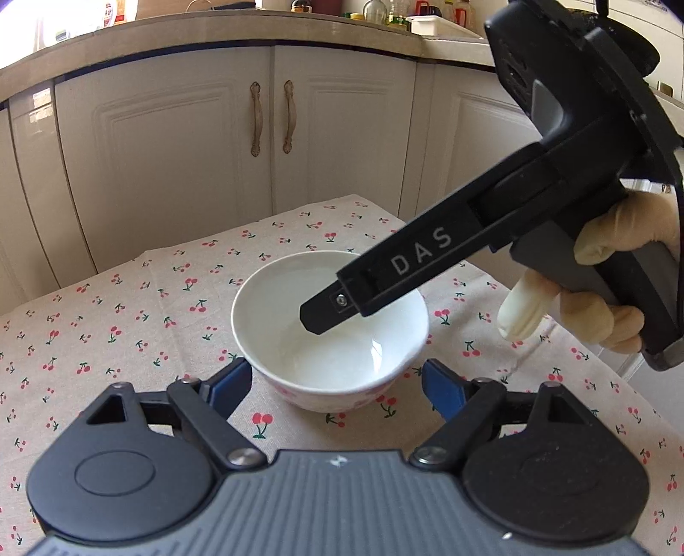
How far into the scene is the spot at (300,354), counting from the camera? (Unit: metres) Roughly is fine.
0.20 metres.

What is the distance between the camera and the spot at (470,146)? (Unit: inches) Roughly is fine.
24 inches.

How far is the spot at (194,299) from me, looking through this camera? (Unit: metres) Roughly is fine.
0.25 metres.

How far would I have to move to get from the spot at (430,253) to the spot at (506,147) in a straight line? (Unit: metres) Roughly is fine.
0.62 metres.

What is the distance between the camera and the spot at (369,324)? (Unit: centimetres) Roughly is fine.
21 centimetres.

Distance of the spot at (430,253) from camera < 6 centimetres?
No.

